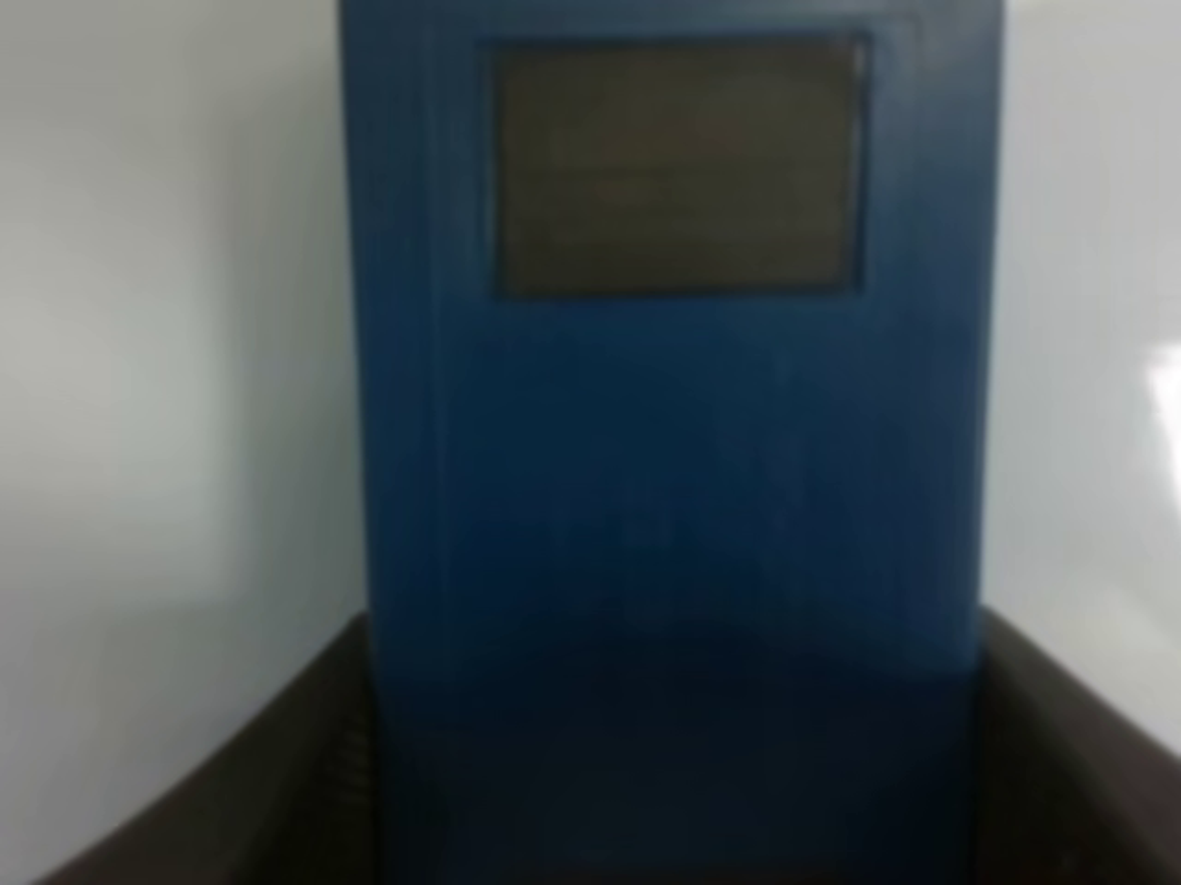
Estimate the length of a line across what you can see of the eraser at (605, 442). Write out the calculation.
Physical size ≈ 5.2 cm
Endpoints: (364, 442), (982, 442)
Size in the image = 982 - 364 = 618 px
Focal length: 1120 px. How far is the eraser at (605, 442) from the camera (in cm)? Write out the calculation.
Depth = focal length * physical size / size in the image = 1120 * 5.2 / 618 = 9.4 cm
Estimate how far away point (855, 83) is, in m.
0.09
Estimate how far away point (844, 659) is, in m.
0.10
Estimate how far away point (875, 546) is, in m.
0.10
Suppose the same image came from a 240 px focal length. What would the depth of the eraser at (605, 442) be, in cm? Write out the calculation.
Depth = focal length * physical size / size in the image = 240 * 5.2 / 618 = 2.0 cm
